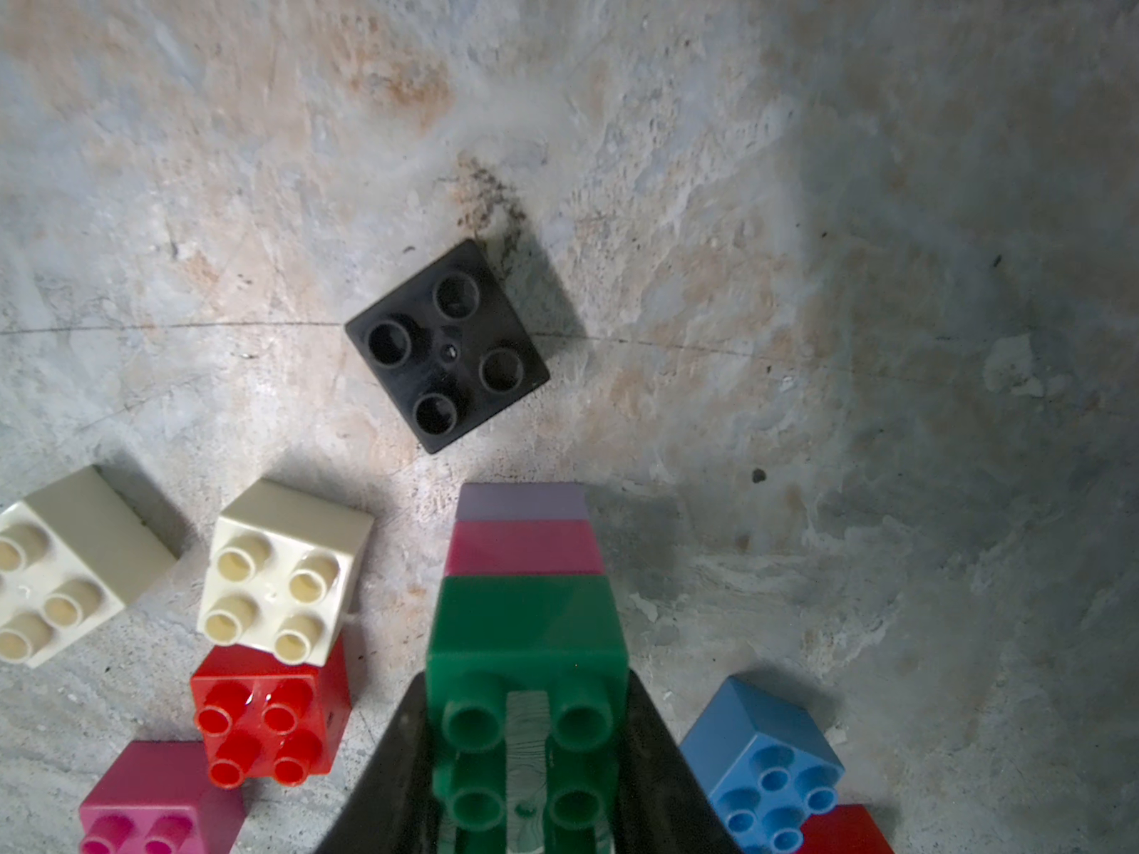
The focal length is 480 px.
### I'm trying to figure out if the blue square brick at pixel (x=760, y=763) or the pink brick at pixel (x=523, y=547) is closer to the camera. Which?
pink brick

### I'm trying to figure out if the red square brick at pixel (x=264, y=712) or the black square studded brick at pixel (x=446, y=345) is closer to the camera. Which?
black square studded brick

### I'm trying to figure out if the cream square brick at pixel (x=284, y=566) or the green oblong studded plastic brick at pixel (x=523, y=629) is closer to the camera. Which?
green oblong studded plastic brick

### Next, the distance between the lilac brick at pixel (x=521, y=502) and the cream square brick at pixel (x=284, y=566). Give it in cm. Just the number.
5.7

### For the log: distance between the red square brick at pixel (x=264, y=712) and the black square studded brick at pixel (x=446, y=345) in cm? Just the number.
9.6

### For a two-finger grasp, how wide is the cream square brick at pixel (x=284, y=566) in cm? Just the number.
3.1

